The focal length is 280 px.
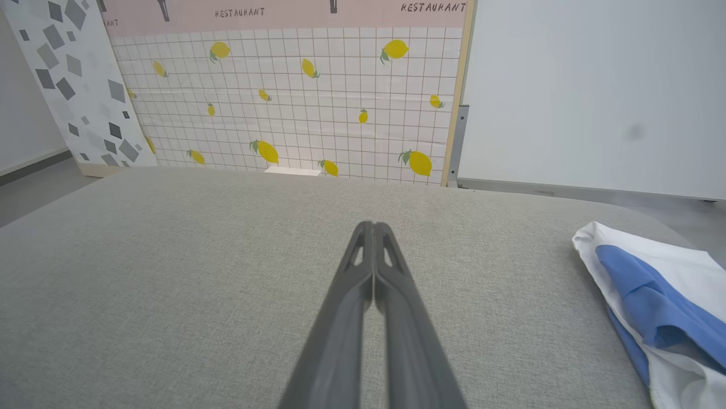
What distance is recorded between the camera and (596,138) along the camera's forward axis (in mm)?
975

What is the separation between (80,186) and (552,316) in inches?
76.21

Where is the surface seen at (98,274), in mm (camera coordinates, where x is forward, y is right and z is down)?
(314, -306, 82)

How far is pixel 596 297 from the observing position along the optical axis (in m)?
0.277

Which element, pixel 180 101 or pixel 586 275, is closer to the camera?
pixel 586 275

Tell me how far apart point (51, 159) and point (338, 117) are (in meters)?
1.890

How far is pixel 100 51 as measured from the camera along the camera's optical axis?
1.027m

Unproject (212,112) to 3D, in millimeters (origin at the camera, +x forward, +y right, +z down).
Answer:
(1065, -577, -346)

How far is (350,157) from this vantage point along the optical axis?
3.391 ft

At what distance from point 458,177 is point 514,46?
48.8 cm

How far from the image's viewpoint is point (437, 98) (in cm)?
86.9

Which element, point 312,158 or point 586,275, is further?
point 312,158

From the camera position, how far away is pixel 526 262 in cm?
32.1

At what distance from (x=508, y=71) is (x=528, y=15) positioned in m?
0.162

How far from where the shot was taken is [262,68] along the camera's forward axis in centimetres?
93.8

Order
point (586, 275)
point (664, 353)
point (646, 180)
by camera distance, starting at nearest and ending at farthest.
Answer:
1. point (664, 353)
2. point (586, 275)
3. point (646, 180)

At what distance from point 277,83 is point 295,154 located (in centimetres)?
25.6

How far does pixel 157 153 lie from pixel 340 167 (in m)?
0.849

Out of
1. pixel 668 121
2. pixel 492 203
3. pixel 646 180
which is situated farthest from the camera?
pixel 646 180

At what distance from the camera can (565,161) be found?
3.399 ft

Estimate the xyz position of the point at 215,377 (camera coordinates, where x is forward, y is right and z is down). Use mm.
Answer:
(224, -120, 141)

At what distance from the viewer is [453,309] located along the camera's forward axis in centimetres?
26.6

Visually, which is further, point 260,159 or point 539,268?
point 260,159
